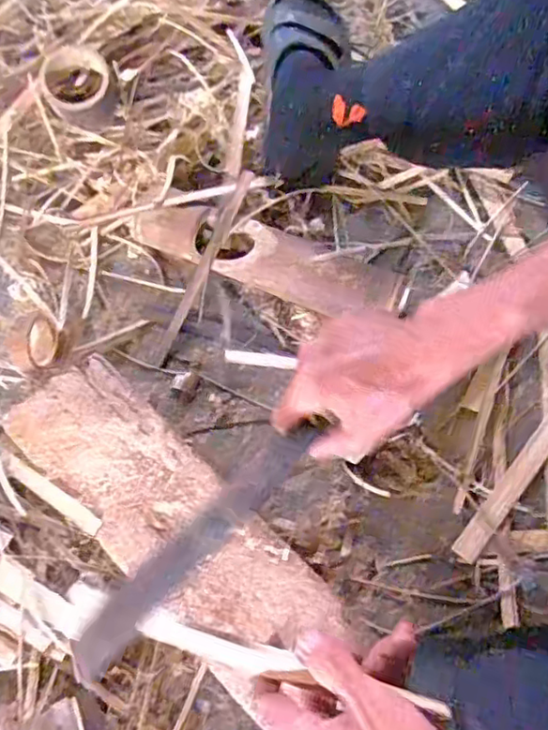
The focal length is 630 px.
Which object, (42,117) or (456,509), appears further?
(42,117)

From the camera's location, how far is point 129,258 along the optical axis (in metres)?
0.73

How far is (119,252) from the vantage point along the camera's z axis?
0.73m

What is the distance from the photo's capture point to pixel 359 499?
60.9cm

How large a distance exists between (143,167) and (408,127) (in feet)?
1.03

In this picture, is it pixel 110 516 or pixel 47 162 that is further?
pixel 47 162

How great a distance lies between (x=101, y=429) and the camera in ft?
2.00

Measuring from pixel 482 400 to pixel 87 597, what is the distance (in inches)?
16.90

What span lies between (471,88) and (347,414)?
47.7 centimetres

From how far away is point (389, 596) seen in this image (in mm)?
577

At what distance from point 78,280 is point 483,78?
50.3 cm

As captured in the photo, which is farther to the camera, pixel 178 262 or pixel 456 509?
pixel 178 262

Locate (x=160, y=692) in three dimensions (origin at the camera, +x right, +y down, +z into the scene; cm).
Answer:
(-10.1, 29.4, 55.8)

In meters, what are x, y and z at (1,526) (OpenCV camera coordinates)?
(-0.265, 0.157, 0.615)

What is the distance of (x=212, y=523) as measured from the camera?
371mm

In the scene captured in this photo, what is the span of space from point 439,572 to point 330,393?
0.28m

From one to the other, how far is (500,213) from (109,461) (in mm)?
508

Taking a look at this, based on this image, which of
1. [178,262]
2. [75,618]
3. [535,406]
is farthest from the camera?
[178,262]

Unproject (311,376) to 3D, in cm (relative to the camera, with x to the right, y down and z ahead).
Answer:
(2.4, 0.7, 40.2)

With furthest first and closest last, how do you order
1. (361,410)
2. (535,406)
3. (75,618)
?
(535,406)
(75,618)
(361,410)

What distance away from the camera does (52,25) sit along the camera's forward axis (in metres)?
0.79

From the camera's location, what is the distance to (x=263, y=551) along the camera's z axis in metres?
0.56

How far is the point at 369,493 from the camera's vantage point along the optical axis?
610 millimetres
